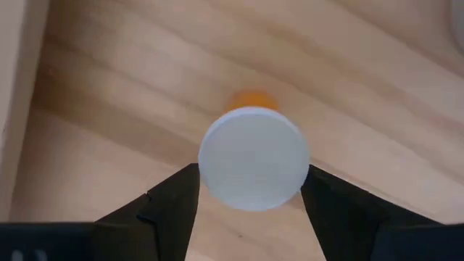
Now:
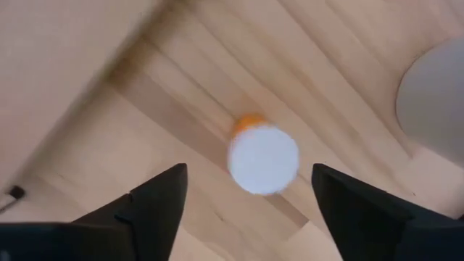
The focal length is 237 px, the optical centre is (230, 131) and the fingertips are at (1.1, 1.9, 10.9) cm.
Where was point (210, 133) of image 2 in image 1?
[190, 142]
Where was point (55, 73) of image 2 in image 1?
out of view
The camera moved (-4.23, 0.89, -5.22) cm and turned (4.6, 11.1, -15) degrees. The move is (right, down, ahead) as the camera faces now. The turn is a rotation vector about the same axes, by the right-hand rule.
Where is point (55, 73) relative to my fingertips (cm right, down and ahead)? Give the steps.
Same point in image 1: out of view, so can't triangulate
Estimated depth ≈ 15.4 cm
Right of the camera = (x − centre x) × depth / focal length = (55 − 230) × 15.4 / 237 = -11.4 cm
Down from the camera = (y − centre y) × depth / focal length = (73 − 131) × 15.4 / 237 = -3.8 cm
Offset = (right, down, depth) − fingertips = (-11.4, -3.8, 15.4) − (1.1, 1.9, 10.9) = (-12.5, -5.7, 4.5) cm
Between the fingers? no
